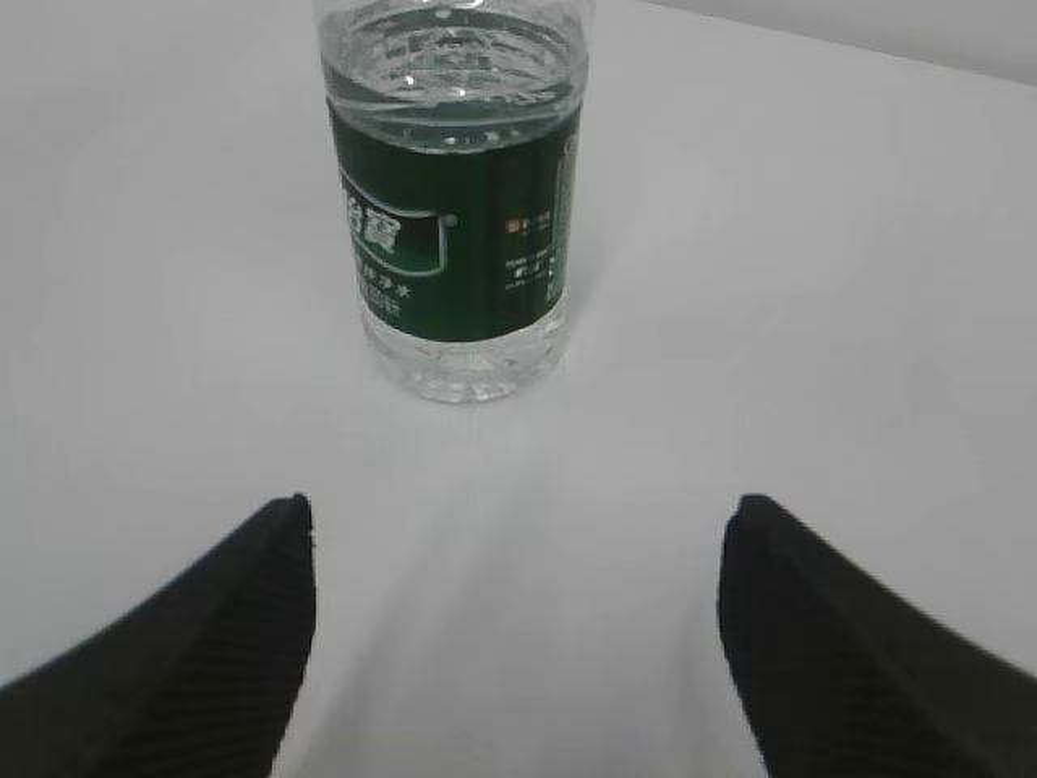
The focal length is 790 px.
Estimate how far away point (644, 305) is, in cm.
25.6
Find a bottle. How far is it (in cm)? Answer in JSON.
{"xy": [456, 96], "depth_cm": 16.3}
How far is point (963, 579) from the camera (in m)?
0.189
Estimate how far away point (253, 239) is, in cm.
27.1
